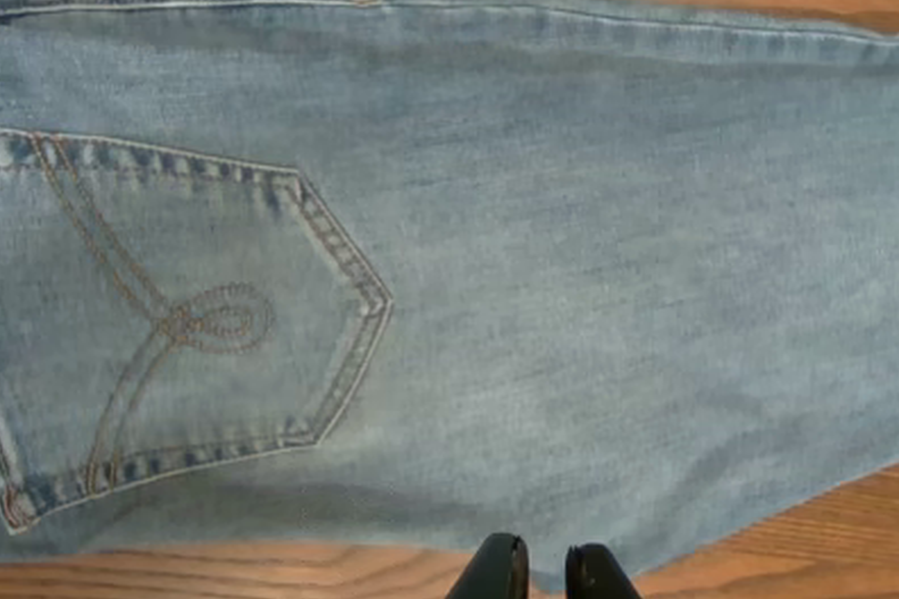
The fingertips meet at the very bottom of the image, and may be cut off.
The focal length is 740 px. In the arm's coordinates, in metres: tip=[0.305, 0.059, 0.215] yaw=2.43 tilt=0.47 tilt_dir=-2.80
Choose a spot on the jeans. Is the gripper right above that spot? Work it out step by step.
Jeans: at (346, 252)
Where the gripper would land: (419, 361)
Gap right in the picture ≈ -0.030 m
Gap up in the picture ≈ 0.045 m
Picture right, in the arm's axes = (cos(yaw), sin(yaw)) = (cos(2.43), sin(2.43)) = (-0.757, 0.653)
Picture up, in the arm's axes = (-sin(yaw), cos(yaw)) = (-0.653, -0.757)
Move = gap right × picture right + gap up × picture up = -0.030 × (-0.757, 0.653) + 0.045 × (-0.653, -0.757) = (-0.007, -0.054) m
New position = tip + move = (0.305, 0.059) + (-0.007, -0.054) = (0.298, 0.005) m
Distance to move = √((-0.007)² + (-0.054)²) = 0.054 m
Lined up (within 0.02 m)? 0.054 ≥ 0.02, so no
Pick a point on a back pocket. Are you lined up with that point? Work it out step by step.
Back pocket: at (157, 296)
Where the gripper would land: (419, 361)
Gap right in the picture ≈ -0.101 m
Gap up in the picture ≈ 0.028 m
Picture right, in the arm's axes = (cos(yaw), sin(yaw)) = (cos(2.43), sin(2.43)) = (-0.757, 0.653)
Picture up, in the arm's axes = (-sin(yaw), cos(yaw)) = (-0.653, -0.757)
Move = gap right × picture right + gap up × picture up = -0.101 × (-0.757, 0.653) + 0.028 × (-0.653, -0.757) = (0.058, -0.087) m
New position = tip + move = (0.305, 0.059) + (0.058, -0.087) = (0.363, -0.028) m
Distance to move = √(0.058² + (-0.087)²) = 0.105 m
Lined up (within 0.02 m)? 0.105 ≥ 0.02, so no
